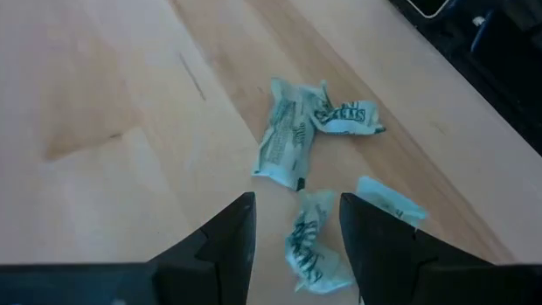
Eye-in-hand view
| camera range to point <402, 273> | 6.4 centimetres |
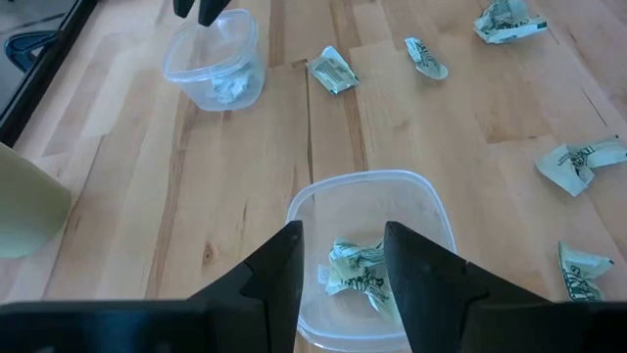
| camera range to point <92, 20> | 50.2 centimetres |
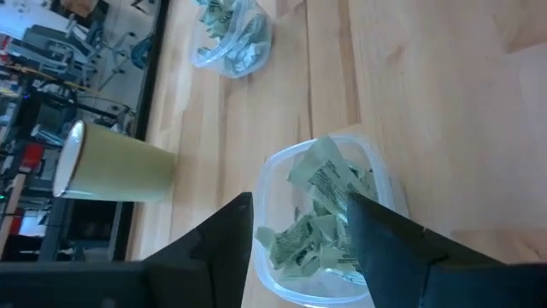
| camera range to point <129, 224> | 44.6 centimetres |
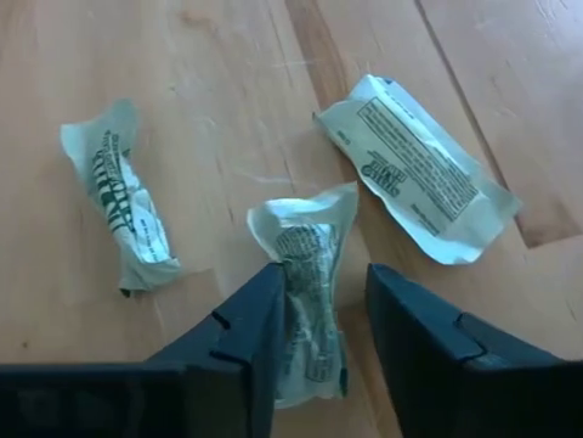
| camera range to point <60, 307> | 11.3 centimetres |
